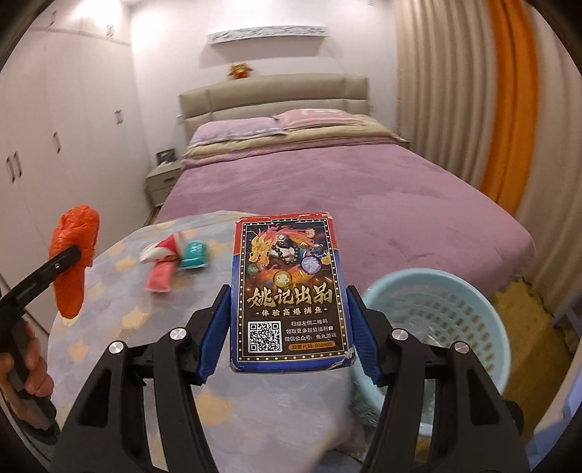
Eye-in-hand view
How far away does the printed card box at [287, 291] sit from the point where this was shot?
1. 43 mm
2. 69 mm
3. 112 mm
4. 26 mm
3. 112 mm
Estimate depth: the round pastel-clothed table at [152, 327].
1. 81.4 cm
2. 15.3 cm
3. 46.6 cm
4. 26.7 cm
4. 26.7 cm
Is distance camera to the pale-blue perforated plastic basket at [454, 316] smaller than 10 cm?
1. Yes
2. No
2. No
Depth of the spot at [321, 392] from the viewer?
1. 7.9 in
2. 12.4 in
1. 7.9 in
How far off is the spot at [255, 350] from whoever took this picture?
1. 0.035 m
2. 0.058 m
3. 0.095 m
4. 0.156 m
3. 0.095 m
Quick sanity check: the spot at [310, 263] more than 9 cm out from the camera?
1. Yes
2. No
1. Yes
